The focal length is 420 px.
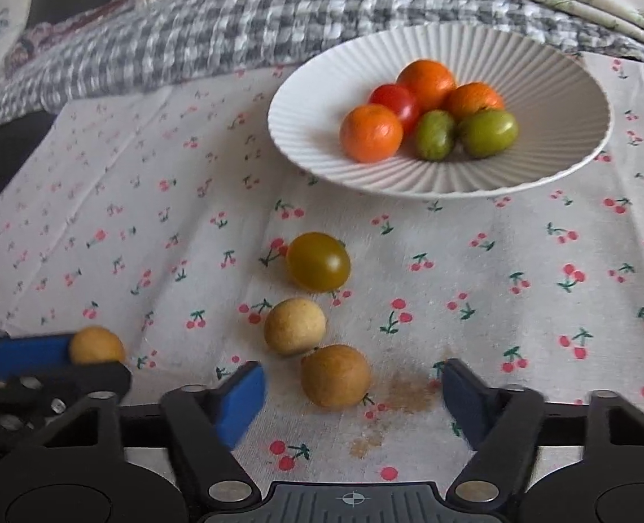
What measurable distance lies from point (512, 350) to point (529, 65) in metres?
0.215

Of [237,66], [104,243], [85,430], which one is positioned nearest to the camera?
[85,430]

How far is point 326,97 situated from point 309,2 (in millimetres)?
167

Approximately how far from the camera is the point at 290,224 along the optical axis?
0.791 feet

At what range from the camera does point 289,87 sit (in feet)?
0.911

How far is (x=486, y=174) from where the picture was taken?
0.654ft

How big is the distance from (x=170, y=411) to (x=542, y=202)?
0.215 metres

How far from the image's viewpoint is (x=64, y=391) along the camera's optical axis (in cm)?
12.5

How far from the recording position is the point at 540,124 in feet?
0.745

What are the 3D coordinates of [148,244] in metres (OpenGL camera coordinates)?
(-0.116, 0.011, -0.265)

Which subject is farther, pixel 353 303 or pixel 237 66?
pixel 237 66

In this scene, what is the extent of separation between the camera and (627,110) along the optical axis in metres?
0.247

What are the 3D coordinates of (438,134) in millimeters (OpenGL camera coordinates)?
(66, 74, -228)

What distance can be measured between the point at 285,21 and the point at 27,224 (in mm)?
315

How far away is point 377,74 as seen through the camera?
0.977 feet

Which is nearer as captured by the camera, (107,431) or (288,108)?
(107,431)

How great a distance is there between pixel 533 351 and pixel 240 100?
31.1 centimetres

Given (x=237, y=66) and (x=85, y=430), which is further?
(x=237, y=66)

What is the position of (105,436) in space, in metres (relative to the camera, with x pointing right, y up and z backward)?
(-0.042, -0.033, -0.069)

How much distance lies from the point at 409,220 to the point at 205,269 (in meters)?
0.118

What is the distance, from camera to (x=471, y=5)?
0.318m

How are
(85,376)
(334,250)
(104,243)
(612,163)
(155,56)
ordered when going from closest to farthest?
(85,376), (334,250), (612,163), (104,243), (155,56)

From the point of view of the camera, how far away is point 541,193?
0.220 meters
